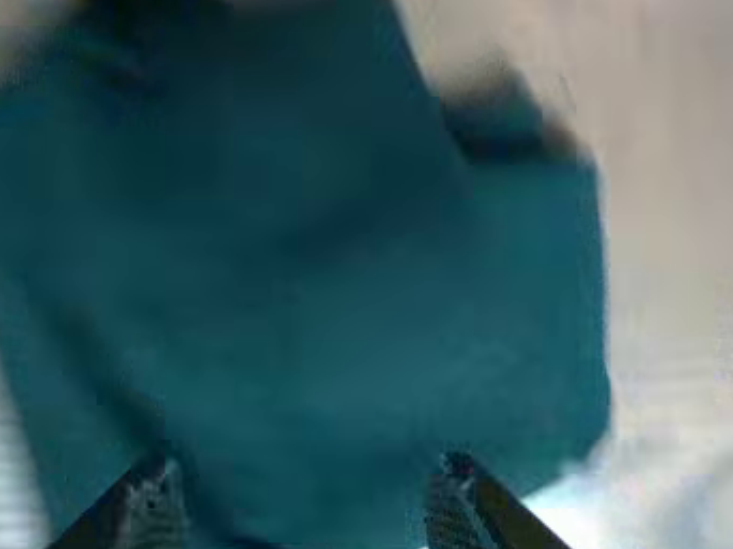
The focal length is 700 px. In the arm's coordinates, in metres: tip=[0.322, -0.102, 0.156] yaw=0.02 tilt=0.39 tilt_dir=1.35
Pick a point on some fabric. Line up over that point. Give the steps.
Fabric: pixel (281, 245)
Where the gripper would land: (263, 304)
Gap right in the picture ~ 0.006 m
Gap up in the picture ~ 0.021 m
Picture right, in the arm's axes = (cos(yaw), sin(yaw)) = (cos(0.02), sin(0.02)) = (1.000, 0.020)
Picture up, in the arm's axes = (-sin(yaw), cos(yaw)) = (-0.020, 1.000)
Move = gap right * picture right + gap up * picture up = 0.006 * (1.000, 0.020) + 0.021 * (-0.020, 1.000) = (0.006, 0.021) m
Goal = tip + move = (0.322, -0.102) + (0.006, 0.021) = (0.328, -0.081) m
Length of the move = sqrt(0.006**2 + 0.021**2) = 0.022 m
Lined up already (within 0.02 m)? 0.022 >= 0.02, so no
